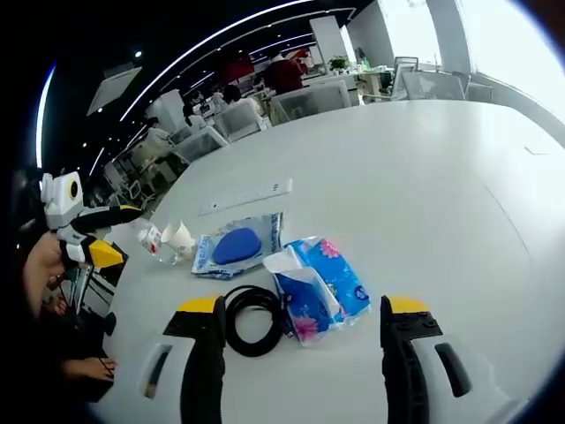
What's the depth to the cup seen at (179, 238)?
[A] 19.1cm
[B] 35.9cm
[B]
In three-dimensional space, how far apart are pixel (166, 303) and the cup seen at (179, 238)?
[A] 26.4cm
[B] 41.9cm
[C] 16.6cm
[D] 66.5cm
[C]
I'd like to know the distance between pixel (275, 265) and pixel (351, 119).
[A] 67.7cm
[B] 114.0cm
[A]
Straight-line distance, pixel (221, 255) to pixel (224, 234)?
[A] 1.4cm
[B] 6.3cm
[C] 2.9cm
[D] 0.7cm
[B]
Is pixel (351, 119) out past 30cm from the camera?
[A] Yes
[B] No
[A]
the depth at pixel (275, 265)?
[A] 34.0cm
[B] 23.6cm
[B]
Depth check: which is nearer the camera, pixel (407, 230) or pixel (221, 255)?
[A] pixel (221, 255)
[B] pixel (407, 230)
[B]
